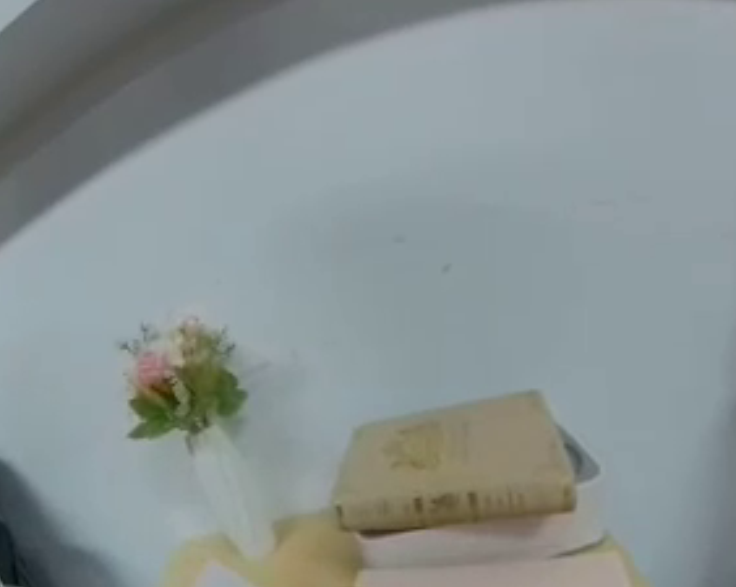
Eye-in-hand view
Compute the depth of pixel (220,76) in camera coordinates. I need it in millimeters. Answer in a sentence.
The estimated depth of pixel (220,76) from the camera is 502 mm.
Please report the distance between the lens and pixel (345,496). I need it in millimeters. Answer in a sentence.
The distance between the lens and pixel (345,496) is 355 mm.
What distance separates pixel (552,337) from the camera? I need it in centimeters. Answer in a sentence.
The distance from the camera to pixel (552,337) is 55.1 cm.
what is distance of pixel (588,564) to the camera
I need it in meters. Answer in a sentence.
The camera is separated from pixel (588,564) by 0.280 m.
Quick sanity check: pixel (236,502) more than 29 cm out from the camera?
Yes
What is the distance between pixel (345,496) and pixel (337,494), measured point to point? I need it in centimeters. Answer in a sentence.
Measured in 3D, the distance from pixel (345,496) to pixel (337,494) is 1.1 cm.
